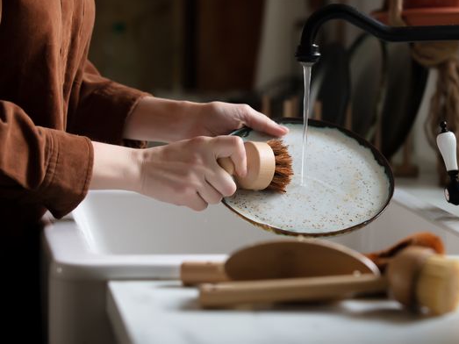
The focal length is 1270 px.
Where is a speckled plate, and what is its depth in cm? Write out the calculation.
Pixel: (325, 186)
Edges: (226, 205), (390, 168)
Span in pixels = sqrt((390 - 226)^2 + (205 - 168)^2) = 168 px
True span ≈ 18.0 cm
Depth = focal length * true span / span in pixels = 1270 * 18.0 / 168 = 136.1 cm
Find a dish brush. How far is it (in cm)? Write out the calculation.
Pixel: (263, 167)
Edges: (220, 166), (291, 164)
Span in pixels = sqrt((291 - 220)^2 + (166 - 164)^2) = 71 px
True span ≈ 7.4 cm
Depth = focal length * true span / span in pixels = 1270 * 7.4 / 71 = 132.4 cm
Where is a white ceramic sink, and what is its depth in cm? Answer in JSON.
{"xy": [221, 231], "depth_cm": 153.8}
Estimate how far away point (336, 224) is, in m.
1.32
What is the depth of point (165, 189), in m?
1.29
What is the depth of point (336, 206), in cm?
135.0
